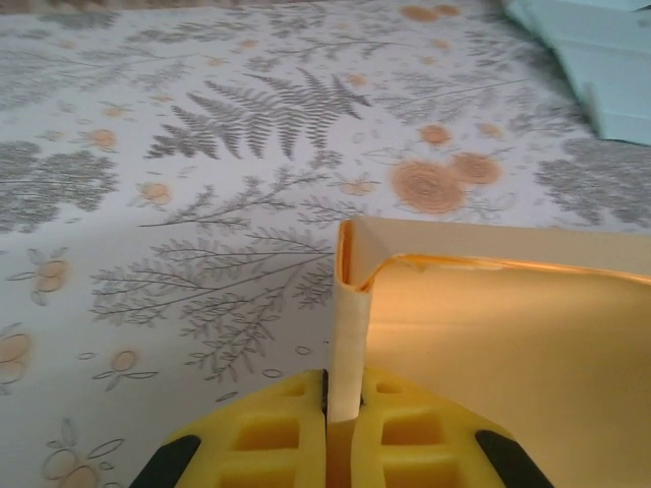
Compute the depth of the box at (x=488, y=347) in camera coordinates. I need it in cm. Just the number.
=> 12.8
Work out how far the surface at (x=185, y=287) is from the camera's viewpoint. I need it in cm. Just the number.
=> 17.6
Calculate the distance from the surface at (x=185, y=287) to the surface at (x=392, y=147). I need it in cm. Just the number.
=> 15.6
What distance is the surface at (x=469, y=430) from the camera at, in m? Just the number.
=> 0.063
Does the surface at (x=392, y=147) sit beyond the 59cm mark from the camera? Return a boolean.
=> False
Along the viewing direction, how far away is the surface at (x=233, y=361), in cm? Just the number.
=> 15.8
